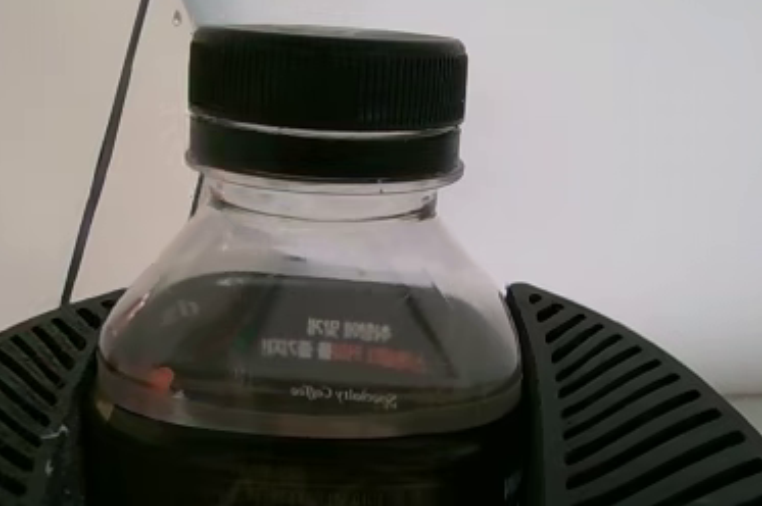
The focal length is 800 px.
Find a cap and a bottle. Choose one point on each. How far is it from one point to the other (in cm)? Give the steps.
Cap: pixel (311, 103), depth ~ 9.8 cm
Bottle: pixel (303, 453), depth ~ 9.0 cm
Gap across the image ~ 4.1 cm
Depth gap = 9.8 - 9.0 = 0.8 cm
Straight-line distance = sqrt(gap across the image**2 + depth gap**2) = sqrt(4.1**2 + 0.8**2) = 4.2 cm
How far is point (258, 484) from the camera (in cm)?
9.1
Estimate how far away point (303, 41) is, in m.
0.096
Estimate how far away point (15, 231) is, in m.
0.541
